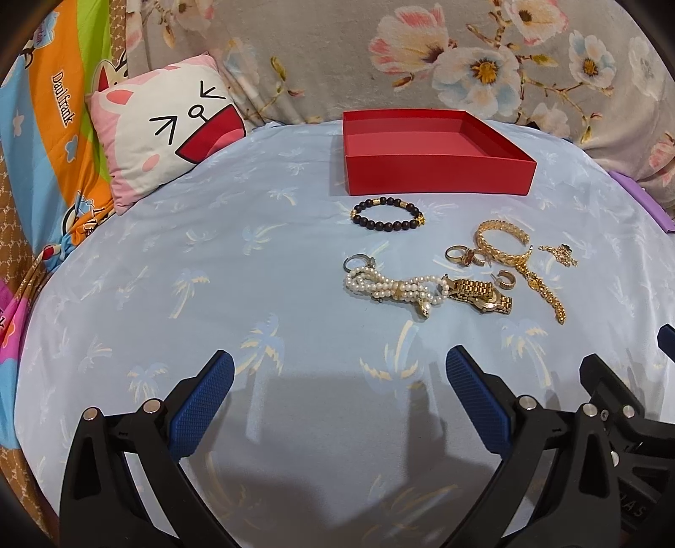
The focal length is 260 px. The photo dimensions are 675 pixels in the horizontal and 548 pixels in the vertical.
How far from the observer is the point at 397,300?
17.1 cm

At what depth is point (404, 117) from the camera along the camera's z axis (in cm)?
41.0

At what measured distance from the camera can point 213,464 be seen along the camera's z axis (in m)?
0.100

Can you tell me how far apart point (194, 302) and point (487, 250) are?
0.244 metres

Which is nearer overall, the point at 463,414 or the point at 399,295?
the point at 463,414

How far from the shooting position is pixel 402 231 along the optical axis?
0.226 meters

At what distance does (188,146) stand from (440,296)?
534 millimetres

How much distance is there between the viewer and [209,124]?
441 millimetres

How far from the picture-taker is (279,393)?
0.131 metres

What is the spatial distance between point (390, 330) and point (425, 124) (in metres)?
0.434

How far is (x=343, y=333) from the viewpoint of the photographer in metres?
0.157

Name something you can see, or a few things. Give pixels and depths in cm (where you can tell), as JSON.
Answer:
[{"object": "gold watch", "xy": [480, 295], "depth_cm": 15.4}, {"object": "cat-face pillow", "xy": [165, 125], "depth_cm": 37.4}, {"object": "empty red box", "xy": [435, 168], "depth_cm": 25.1}, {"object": "dark bead bracelet", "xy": [387, 213]}, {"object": "colourful cartoon blanket", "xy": [46, 125]}, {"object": "gold chain bracelet", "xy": [505, 243]}]

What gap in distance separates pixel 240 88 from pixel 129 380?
0.693 meters

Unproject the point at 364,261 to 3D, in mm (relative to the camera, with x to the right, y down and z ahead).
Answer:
(21, -9, 201)

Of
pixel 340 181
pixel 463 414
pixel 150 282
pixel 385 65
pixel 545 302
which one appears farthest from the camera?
pixel 385 65

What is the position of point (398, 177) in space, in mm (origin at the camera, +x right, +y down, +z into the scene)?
(65, -105, 263)

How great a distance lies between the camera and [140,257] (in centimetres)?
24.5

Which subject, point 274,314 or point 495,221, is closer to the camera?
point 274,314
